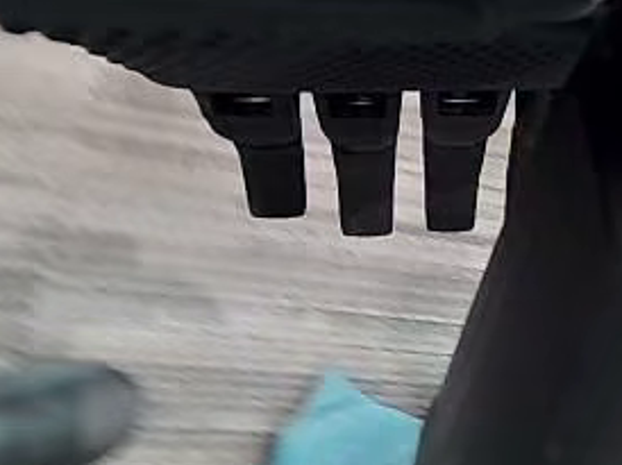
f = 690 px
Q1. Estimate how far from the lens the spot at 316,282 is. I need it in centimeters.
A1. Relative to the camera, the spot at 316,282 sits at a depth of 54.2 centimeters.

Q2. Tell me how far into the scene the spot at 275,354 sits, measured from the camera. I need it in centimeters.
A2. In camera coordinates, the spot at 275,354 has a depth of 53.5 centimeters.

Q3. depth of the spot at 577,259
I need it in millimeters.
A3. The camera is separated from the spot at 577,259 by 66 millimeters.

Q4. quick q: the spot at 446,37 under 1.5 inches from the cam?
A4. no

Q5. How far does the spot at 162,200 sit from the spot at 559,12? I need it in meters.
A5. A string stretched from the spot at 559,12 to the spot at 162,200 would measure 0.487 meters.

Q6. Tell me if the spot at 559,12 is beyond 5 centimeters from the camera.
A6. yes

